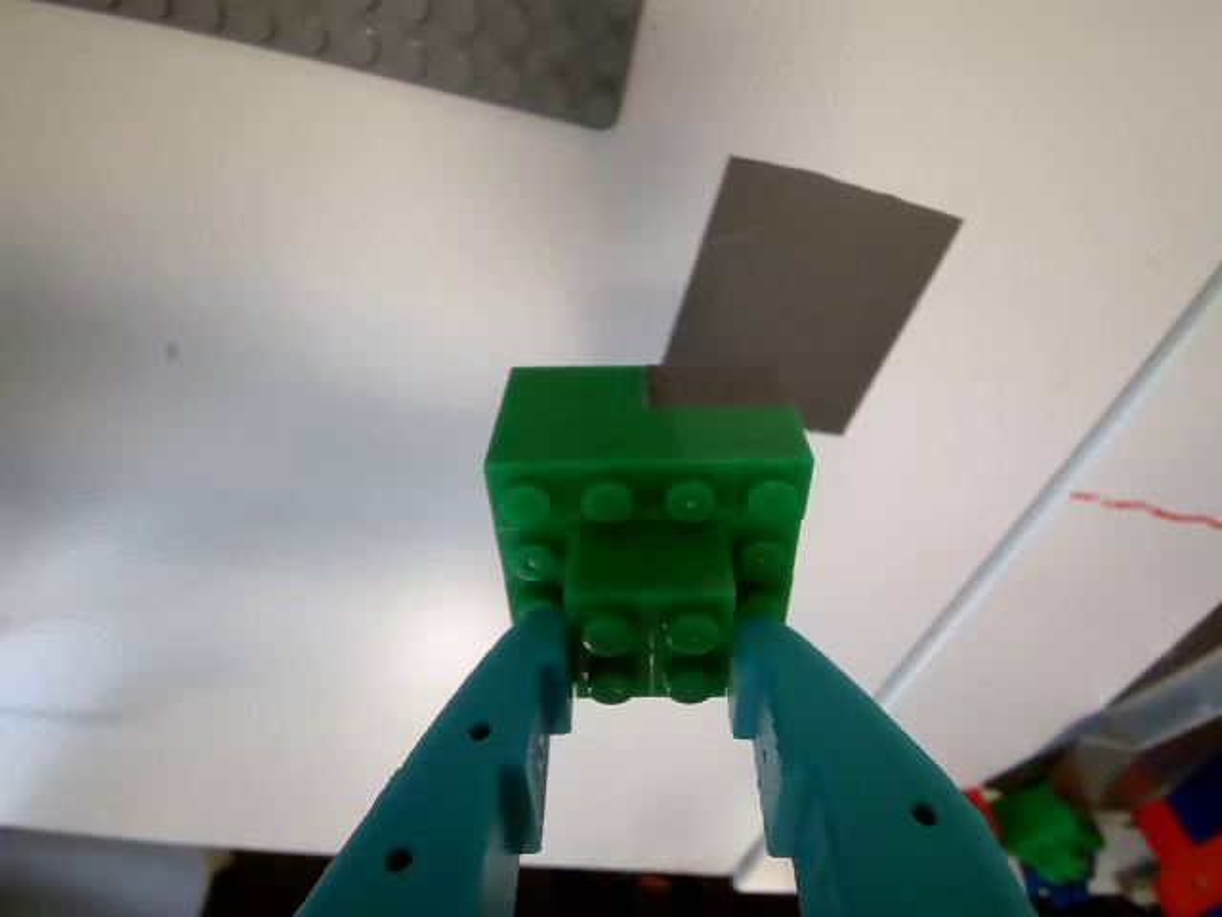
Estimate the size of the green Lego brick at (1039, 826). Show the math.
Actual size ≈ 4.2 cm
Edges: (1004, 796), (1091, 870)
Apparent size = √((1091 - 1004)² + (870 - 796)²) = 114 px
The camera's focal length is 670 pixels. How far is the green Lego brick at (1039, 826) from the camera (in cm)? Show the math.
Distance from the camera = focal length · actual size / apparent size = 670 · 4.2 / 114 = 24.7 cm
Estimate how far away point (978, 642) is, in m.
0.206
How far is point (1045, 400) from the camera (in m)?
0.152
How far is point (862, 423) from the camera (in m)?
0.154
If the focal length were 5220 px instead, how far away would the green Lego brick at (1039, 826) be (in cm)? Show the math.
Distance from the camera = focal length · actual size / apparent size = 5220 · 4.2 / 114 = 192.3 cm
